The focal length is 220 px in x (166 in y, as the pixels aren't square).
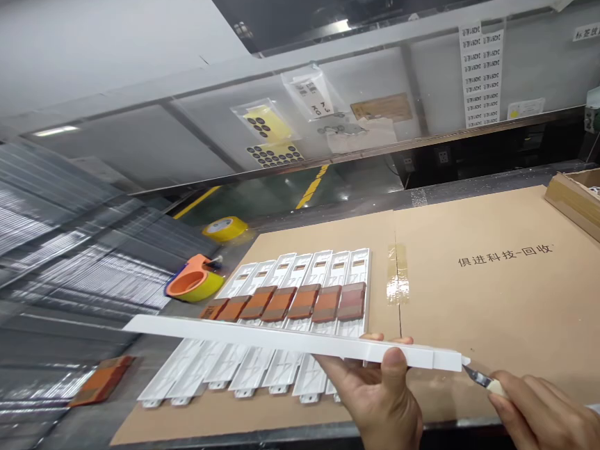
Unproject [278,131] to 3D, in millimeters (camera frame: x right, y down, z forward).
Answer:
(-48, -312, 643)

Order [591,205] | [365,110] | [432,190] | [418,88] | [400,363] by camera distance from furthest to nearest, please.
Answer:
[432,190] → [365,110] → [418,88] → [591,205] → [400,363]

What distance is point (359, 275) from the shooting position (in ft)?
1.602

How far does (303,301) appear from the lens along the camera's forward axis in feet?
1.644

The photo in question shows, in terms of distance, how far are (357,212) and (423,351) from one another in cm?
57.9

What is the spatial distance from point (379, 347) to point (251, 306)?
40.8 centimetres

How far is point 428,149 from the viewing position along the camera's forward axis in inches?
31.16

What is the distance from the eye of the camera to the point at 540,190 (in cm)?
37.4

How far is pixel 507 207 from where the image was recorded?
1.288 feet

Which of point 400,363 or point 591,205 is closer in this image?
point 400,363

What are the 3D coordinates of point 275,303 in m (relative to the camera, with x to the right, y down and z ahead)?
(-0.041, 0.212, 0.539)

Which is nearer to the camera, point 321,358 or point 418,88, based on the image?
point 321,358

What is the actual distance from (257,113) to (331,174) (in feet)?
6.818

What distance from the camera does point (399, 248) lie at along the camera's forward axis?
0.491m

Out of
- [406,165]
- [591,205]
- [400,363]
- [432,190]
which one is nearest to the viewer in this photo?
[400,363]

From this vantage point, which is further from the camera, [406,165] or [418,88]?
[406,165]

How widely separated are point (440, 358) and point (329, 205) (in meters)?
0.728

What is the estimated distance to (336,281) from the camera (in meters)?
0.513

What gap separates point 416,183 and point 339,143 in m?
0.500

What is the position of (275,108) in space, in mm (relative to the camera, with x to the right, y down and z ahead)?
(-51, -364, 603)

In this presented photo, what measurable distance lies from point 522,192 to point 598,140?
29.3 cm

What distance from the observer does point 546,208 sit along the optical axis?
1.082ft

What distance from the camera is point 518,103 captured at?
1.205ft
